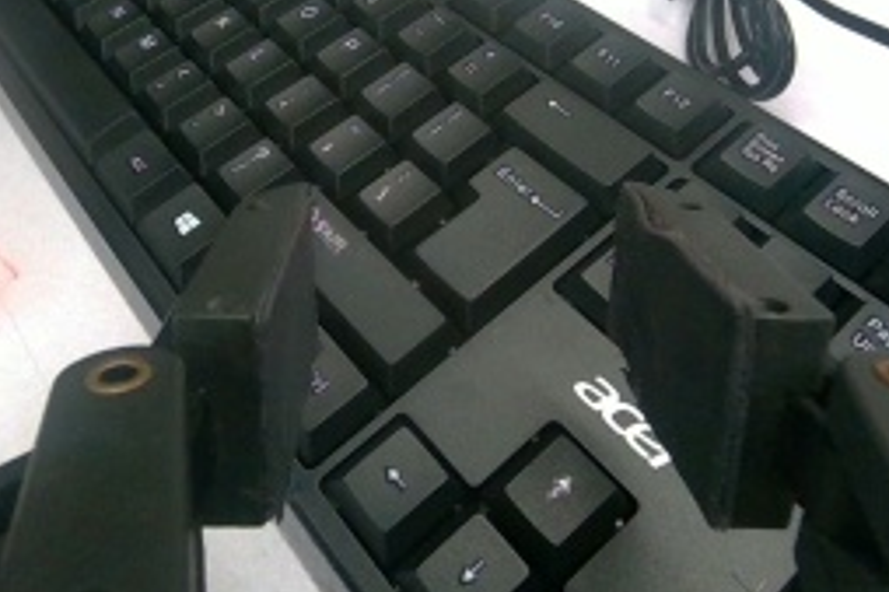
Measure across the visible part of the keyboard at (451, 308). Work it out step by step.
True size ≈ 13.7 cm
Opposite edges: (304, 561), (616, 25)
Apparent size = sqrt((616 - 304)^2 + (561 - 25)^2) = 620 px
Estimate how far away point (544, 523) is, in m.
0.120
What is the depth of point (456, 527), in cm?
12.3
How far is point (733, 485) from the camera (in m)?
0.074
